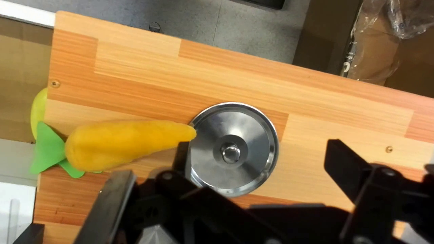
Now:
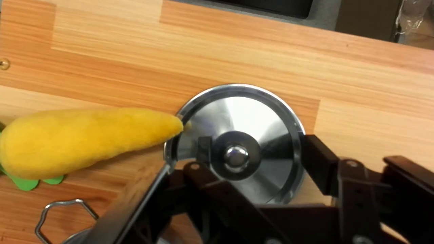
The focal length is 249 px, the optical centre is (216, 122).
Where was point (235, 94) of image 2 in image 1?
[232, 109]
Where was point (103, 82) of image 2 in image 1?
[134, 99]
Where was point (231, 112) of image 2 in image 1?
[228, 121]
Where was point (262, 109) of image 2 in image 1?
[249, 120]
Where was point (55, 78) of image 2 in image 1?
[97, 95]
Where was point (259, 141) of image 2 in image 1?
[246, 141]
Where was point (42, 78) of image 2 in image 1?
[87, 95]
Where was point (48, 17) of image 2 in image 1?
[91, 48]
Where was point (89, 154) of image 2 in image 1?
[134, 154]
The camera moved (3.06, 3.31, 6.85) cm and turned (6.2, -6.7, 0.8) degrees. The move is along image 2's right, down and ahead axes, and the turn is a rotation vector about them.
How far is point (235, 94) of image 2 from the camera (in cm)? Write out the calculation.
Match in image 1: (232, 109)
Lens distortion: small
Corrected for the turn = (232, 109) rotated by (-6.2, 6.7, -0.8) degrees = (262, 136)
Disparity in y = 136 - 94 = 42 px
Pixels from centre = 136 - 122 = 14 px
Depth = (focal length * move down - pixels from centre * move ahead) / disparity = (249 * 3.31 - 14 * 6.85) / 42 = (824.19 - 95.9) / 42 = 728.29 / 42 = 17.3 cm
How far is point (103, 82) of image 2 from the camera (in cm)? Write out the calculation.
Match in image 1: (134, 99)
Lens distortion: small
Corrected for the turn = (134, 99) rotated by (-6.2, 6.7, -0.8) degrees = (165, 127)
Disparity in x = 165 - 103 = 62 px
Pixels from centre = 165 - 216 = -51 px
Depth = (focal length * move right - pixels from centre * move ahead) / disparity = (249 * 3.06 - (-51) * 6.85) / 62 = (761.94 - (-349.35)) / 62 = 1111.29 / 62 = 17.9 cm
